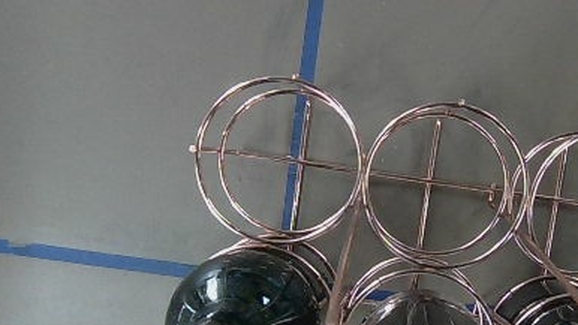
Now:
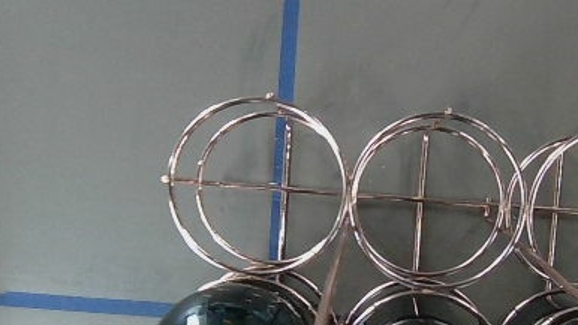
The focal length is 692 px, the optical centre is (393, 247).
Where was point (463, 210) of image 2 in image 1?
[469, 193]
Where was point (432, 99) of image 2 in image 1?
[446, 85]
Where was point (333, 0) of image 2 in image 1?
out of view
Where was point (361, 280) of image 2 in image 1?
[368, 255]
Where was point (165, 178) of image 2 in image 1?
[192, 148]
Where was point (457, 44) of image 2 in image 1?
[474, 33]
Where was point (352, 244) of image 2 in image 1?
[363, 221]
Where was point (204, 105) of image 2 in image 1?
[231, 80]
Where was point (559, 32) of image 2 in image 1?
[572, 28]
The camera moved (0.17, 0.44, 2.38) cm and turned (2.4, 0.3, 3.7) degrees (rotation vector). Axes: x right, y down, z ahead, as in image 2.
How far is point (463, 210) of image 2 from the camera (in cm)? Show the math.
In image 1: (469, 193)
Lens distortion: small
With the camera's turn undone = (469, 193) rotated by (-2.4, -0.3, -3.7) degrees = (462, 217)
Parallax in y = 217 - 210 = 7 px, too small to triangulate
Depth by eye ~ 44.9 cm
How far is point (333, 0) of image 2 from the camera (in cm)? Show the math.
In image 1: out of view, so can't triangulate
Depth by eye ~ 43.6 cm
